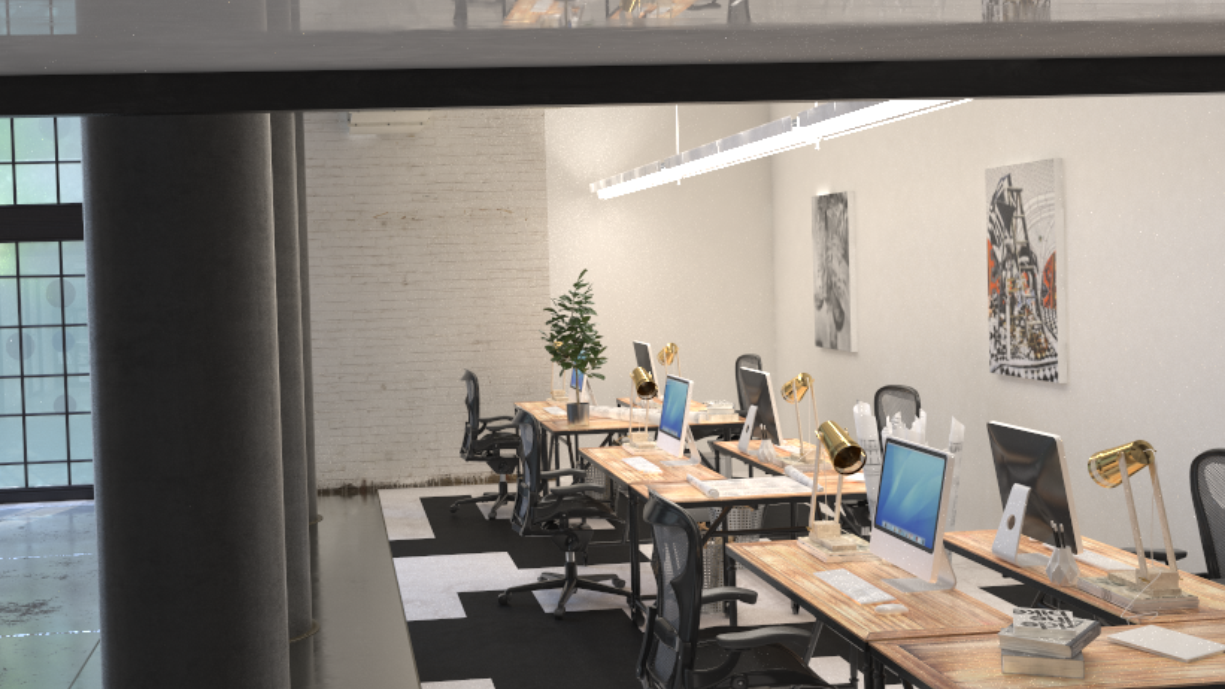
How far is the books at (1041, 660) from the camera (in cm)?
361.4
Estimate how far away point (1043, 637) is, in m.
3.60
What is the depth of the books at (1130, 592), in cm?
423.6
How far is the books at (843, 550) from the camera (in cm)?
501.3
